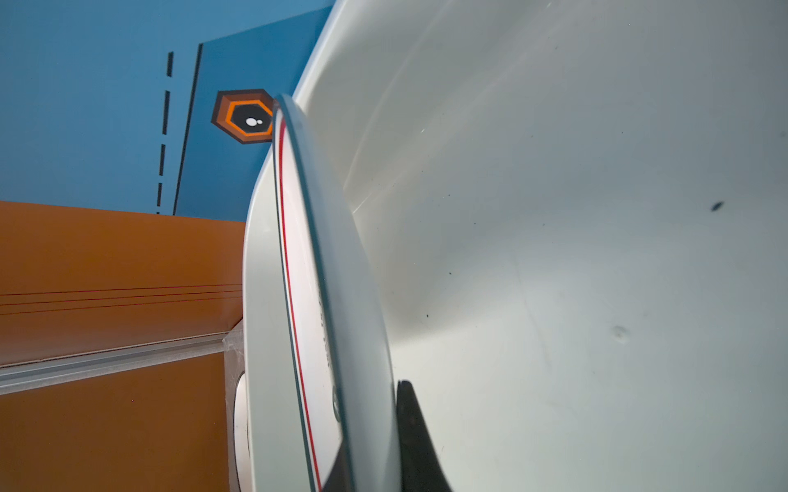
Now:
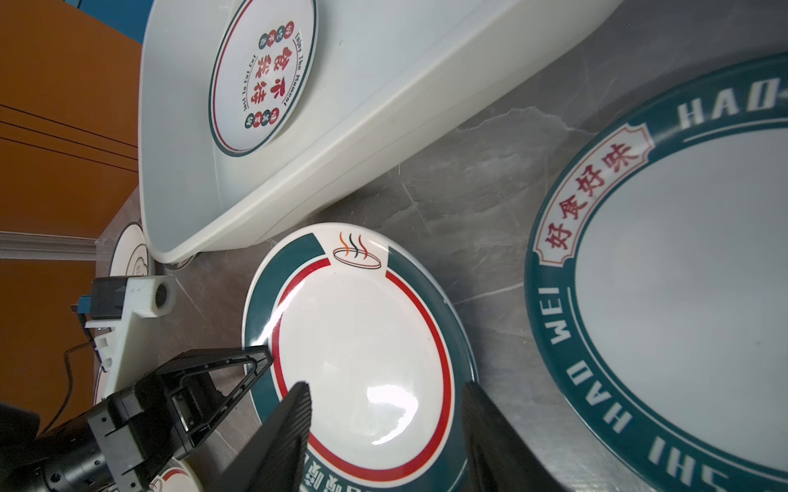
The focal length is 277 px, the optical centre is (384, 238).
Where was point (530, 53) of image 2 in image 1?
out of view
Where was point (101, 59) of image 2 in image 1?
[205, 242]
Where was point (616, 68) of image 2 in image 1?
out of view
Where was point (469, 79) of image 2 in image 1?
out of view
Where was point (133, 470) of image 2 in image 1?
moved
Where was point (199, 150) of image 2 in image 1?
hidden
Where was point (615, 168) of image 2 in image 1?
out of view
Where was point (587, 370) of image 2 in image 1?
out of view
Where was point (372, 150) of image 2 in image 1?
out of view
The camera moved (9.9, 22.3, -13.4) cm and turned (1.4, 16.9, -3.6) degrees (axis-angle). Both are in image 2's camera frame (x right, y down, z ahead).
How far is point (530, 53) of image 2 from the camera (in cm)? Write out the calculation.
In image 1: out of view, so can't triangulate
Estimated depth ~ 14.1 cm
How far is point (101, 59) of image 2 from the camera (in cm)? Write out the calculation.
In image 1: (205, 242)
Lens distortion: small, but non-square pixels can throw off triangulation
Estimated depth ~ 37.4 cm
